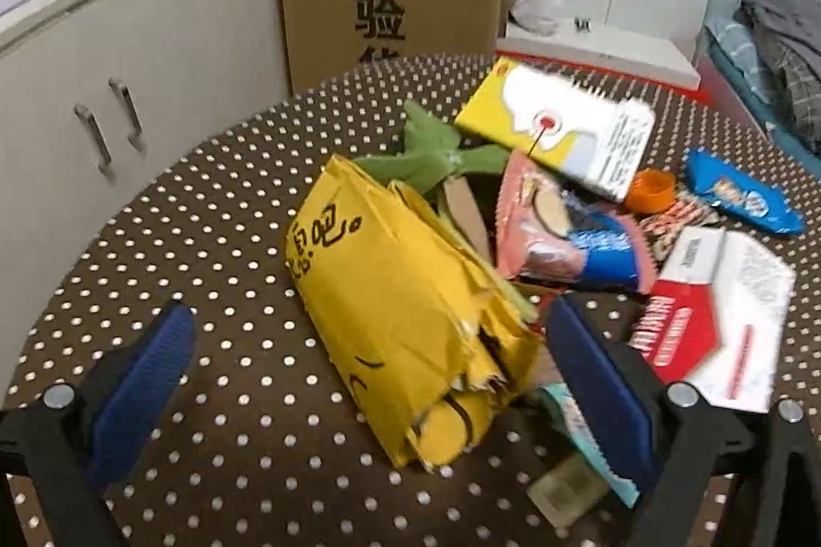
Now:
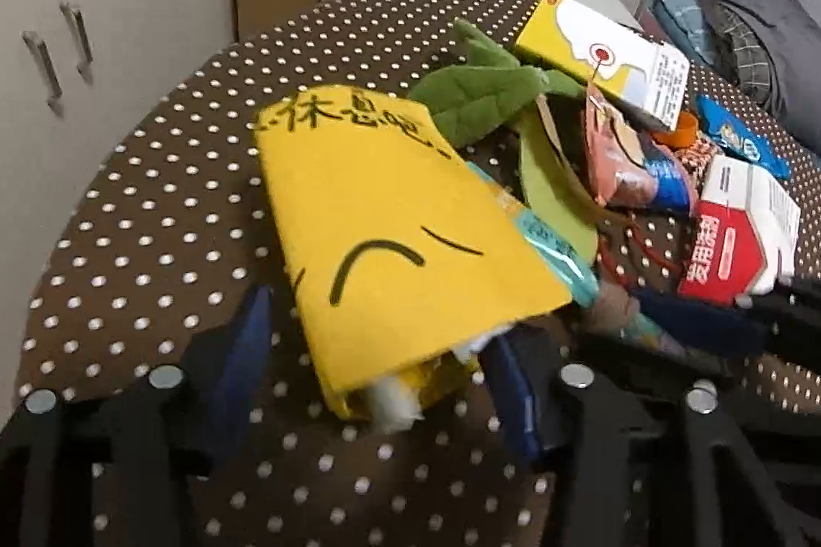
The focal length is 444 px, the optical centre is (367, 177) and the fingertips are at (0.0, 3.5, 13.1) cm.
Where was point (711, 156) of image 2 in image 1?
[685, 222]
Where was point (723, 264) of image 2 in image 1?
[665, 349]
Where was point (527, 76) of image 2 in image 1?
[431, 161]
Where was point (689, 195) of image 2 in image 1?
[639, 269]
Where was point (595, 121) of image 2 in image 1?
[519, 195]
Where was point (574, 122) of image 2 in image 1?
[497, 199]
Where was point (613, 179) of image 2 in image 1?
[522, 251]
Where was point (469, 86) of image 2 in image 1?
[382, 174]
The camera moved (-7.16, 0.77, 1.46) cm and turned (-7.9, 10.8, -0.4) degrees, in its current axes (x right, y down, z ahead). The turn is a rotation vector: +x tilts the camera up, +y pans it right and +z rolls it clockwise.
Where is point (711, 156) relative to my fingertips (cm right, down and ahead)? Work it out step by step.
Match in image 1: (685, 222)
Lens distortion: too large to triangulate
Estimated depth ~ 20.3 cm
Right of the camera ~ 20.1 cm
Down from the camera ~ -1.2 cm
From the fingertips = (right, down, depth) - fingertips = (20.1, -1.2, 20.3) - (0.0, 3.5, 13.1) = (20.1, -4.7, 7.2) cm
If I closed now, would that point be between the fingertips? no
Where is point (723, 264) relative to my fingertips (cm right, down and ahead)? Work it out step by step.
Match in image 1: (665, 349)
Lens distortion: too large to triangulate
Estimated depth ~ 14.3 cm
Right of the camera ~ 15.3 cm
Down from the camera ~ 3.7 cm
From the fingertips = (right, down, depth) - fingertips = (15.3, 3.7, 14.3) - (0.0, 3.5, 13.1) = (15.3, 0.2, 1.2) cm
If I closed now, would that point be between the fingertips? no
